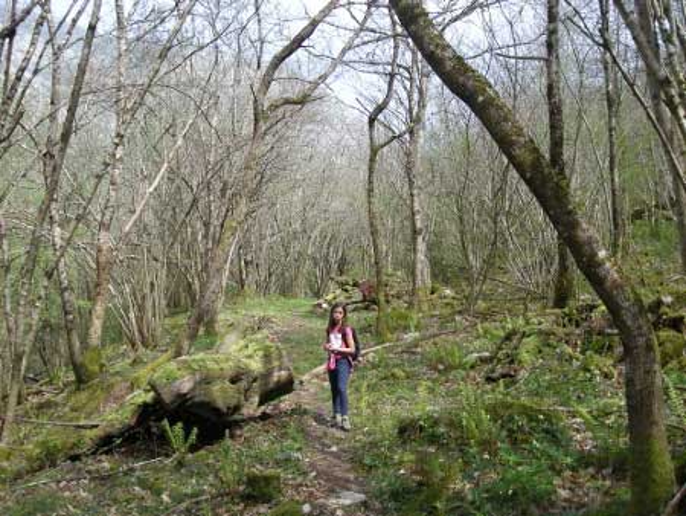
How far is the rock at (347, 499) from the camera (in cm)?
481.8
